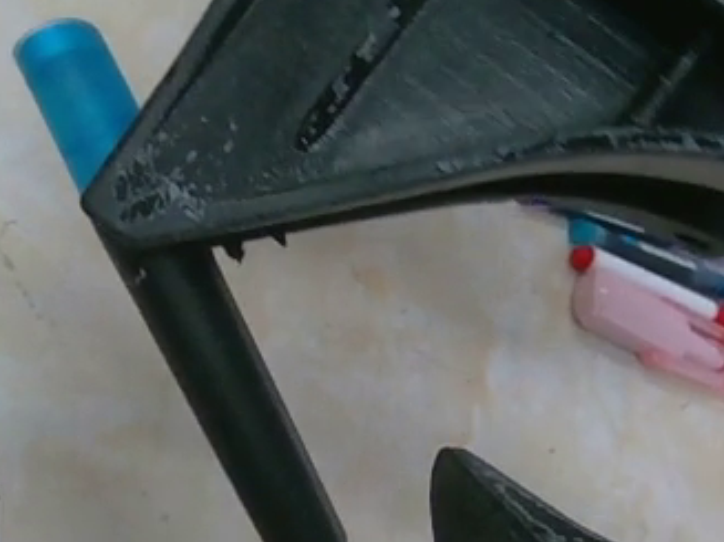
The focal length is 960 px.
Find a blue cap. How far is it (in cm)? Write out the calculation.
Position in the image: (63, 58)
Opposite edges: (47, 23), (110, 152)
Apparent size = √((110 - 47)² + (152 - 23)²) = 144 px
Real size ≈ 2.4 cm
Depth = focal length × real size / apparent size = 960 × 2.4 / 144 = 16.0 cm
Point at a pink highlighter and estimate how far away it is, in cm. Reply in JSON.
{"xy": [632, 315], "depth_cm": 35.1}
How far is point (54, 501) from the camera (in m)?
0.25
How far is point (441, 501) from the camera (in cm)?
14.0
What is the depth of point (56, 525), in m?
0.25
